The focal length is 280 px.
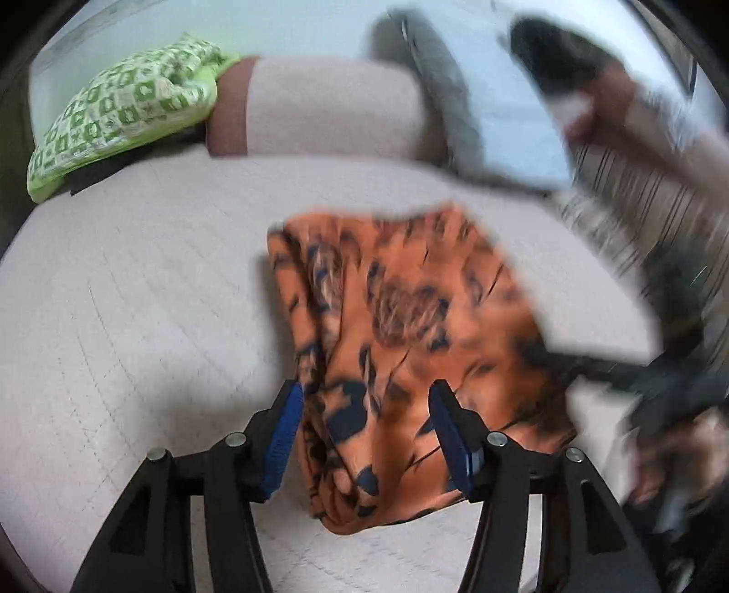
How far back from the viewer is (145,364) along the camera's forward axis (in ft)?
0.572

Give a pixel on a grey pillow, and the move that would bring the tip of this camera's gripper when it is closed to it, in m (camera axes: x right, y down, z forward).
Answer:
(455, 109), offset (0.174, -0.422, 0.279)

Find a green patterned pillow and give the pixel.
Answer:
(122,114)

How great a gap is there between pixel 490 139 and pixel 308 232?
16.67 inches

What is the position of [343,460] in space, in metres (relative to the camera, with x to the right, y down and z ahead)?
(-0.010, 0.067, 0.115)

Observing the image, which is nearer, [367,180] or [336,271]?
[336,271]

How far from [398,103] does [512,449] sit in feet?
1.977

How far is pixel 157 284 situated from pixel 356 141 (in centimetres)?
44.8

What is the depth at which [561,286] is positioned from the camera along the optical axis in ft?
1.101

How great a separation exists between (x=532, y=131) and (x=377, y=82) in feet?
1.120

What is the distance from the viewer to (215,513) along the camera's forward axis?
0.045 meters

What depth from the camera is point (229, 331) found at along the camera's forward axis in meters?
0.210

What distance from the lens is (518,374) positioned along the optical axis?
0.550ft

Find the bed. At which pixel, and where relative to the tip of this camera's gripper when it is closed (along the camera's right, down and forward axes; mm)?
(136, 283), offset (-238, -65, 89)

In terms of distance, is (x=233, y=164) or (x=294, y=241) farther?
(x=233, y=164)

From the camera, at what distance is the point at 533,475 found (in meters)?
0.061

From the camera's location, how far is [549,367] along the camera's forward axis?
0.536 feet

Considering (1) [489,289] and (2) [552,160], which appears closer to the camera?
(1) [489,289]

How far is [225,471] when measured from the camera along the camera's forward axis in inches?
2.34

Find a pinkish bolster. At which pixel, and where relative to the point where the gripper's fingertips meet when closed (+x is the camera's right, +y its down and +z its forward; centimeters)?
(332, 114), offset (-6.3, -41.8, 31.1)

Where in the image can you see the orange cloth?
[410,329]

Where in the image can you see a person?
(614,105)

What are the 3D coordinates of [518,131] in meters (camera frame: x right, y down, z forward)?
(0.309, -0.363, 0.413)
